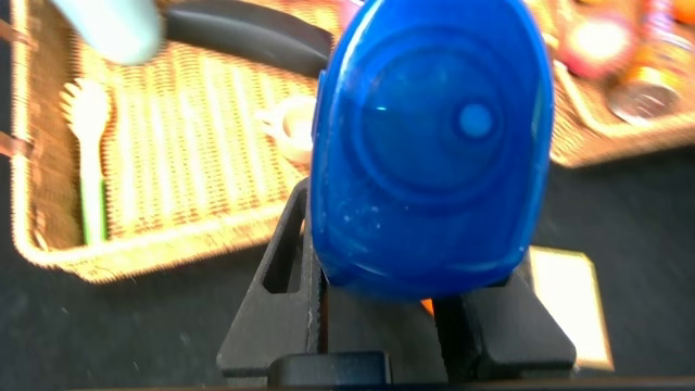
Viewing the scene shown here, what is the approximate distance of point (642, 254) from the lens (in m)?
0.377

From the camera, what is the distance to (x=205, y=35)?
36.4 centimetres

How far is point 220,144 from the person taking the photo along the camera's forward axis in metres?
0.348

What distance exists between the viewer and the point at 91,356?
268 millimetres

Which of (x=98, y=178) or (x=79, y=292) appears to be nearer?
(x=79, y=292)

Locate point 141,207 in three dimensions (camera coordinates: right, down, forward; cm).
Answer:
(-17.8, 1.3, 31.2)

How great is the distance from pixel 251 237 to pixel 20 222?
0.159 metres

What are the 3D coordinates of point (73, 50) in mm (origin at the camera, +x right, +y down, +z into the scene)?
(-276, -148, 358)

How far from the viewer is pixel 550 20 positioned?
1.632 feet

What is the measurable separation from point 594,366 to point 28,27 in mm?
586

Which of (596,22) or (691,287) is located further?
(596,22)

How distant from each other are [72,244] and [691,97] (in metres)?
0.750

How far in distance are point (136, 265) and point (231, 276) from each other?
3.02 inches

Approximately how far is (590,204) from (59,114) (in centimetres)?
54.6

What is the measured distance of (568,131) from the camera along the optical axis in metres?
0.380

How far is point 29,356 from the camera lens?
26.3 centimetres

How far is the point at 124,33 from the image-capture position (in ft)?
1.061

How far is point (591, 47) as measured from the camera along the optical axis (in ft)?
1.369

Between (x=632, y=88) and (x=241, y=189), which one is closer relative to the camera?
(x=241, y=189)

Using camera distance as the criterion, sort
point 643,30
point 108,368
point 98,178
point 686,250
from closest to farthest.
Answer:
point 108,368, point 98,178, point 686,250, point 643,30

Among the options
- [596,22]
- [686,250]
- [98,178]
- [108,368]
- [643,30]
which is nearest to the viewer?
[108,368]

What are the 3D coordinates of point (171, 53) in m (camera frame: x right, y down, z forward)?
(-0.184, -0.152, 0.378)

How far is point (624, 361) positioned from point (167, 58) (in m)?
0.550
